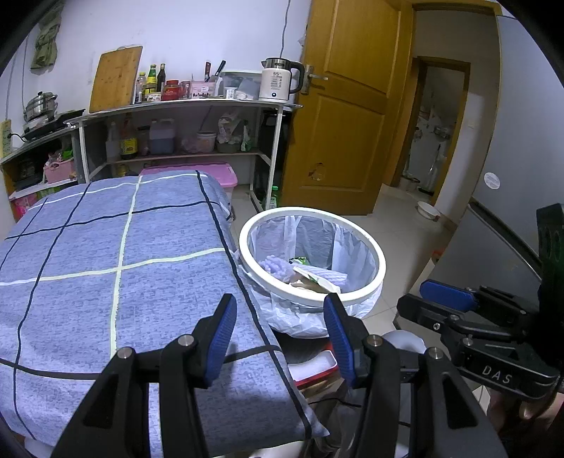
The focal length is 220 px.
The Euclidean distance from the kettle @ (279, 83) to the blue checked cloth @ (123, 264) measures 96.1 cm.
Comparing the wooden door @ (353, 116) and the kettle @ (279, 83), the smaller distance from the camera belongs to the kettle.
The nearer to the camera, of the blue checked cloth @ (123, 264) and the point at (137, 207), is the blue checked cloth @ (123, 264).
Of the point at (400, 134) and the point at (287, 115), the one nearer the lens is the point at (287, 115).
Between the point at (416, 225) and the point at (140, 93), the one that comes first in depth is the point at (140, 93).
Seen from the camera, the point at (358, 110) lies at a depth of 110.6 cm.
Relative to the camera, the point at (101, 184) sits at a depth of 41.9 cm.
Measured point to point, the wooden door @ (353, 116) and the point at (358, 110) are 6.2 cm apart.
